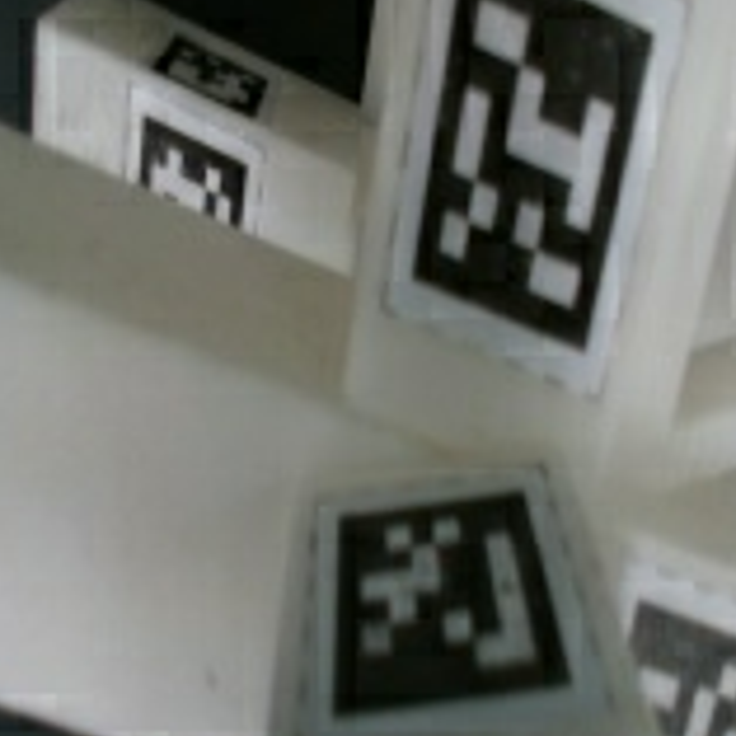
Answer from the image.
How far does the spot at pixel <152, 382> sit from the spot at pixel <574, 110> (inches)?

~1.9 in

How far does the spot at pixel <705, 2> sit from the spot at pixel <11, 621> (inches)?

~3.4 in

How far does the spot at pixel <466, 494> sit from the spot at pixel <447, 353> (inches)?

~0.4 in

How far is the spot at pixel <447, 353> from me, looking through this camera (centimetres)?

Around 8.1 cm.

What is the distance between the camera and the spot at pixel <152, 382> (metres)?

0.082 m.

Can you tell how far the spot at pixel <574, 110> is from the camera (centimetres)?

Approximately 7.5 cm.

